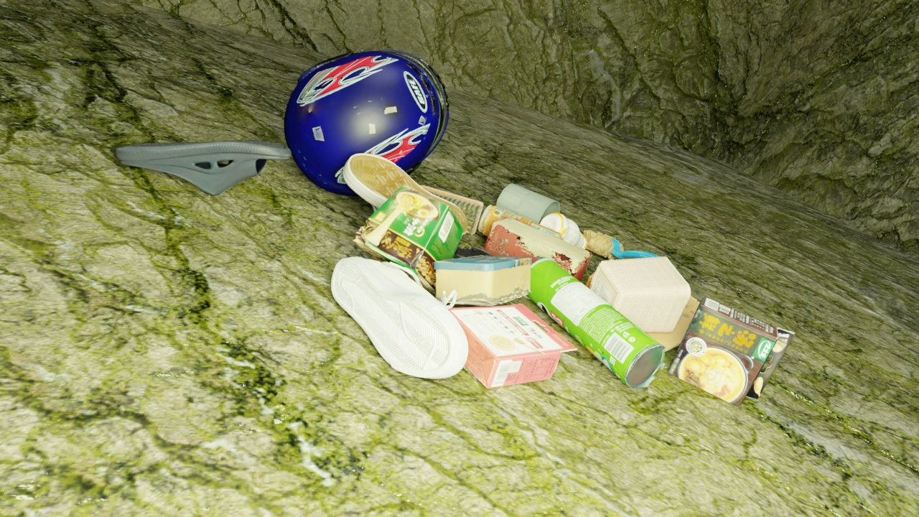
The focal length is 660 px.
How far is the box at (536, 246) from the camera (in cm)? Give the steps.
Edge pixels: (487, 234), (588, 264)
Real size across the view ≈ 17.6 cm
Apparent size = √((588 − 487)² + (264 − 234)²) = 105 px
Distance = focal length × real size / apparent size = 660 × 17.6 / 105 = 110.6 cm
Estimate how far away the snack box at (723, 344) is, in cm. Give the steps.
Edge pixels: (684, 333), (772, 372)
Real size across the view ≈ 13.0 cm
Apparent size = √((772 − 684)² + (372 − 333)²) = 96 px
Distance = focal length × real size / apparent size = 660 × 13.0 / 96 = 89.4 cm
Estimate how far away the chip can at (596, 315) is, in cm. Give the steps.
Edge pixels: (531, 274), (656, 372)
Real size across the view ≈ 22.0 cm
Apparent size = √((656 − 531)² + (372 − 274)²) = 159 px
Distance = focal length × real size / apparent size = 660 × 22.0 / 159 = 91.3 cm
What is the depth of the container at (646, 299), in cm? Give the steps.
Edge pixels: (589, 286), (690, 286)
Real size across the view ≈ 14.9 cm
Apparent size = 690 − 589 = 101 px
Distance = focal length × real size / apparent size = 660 × 14.9 / 101 = 97.4 cm
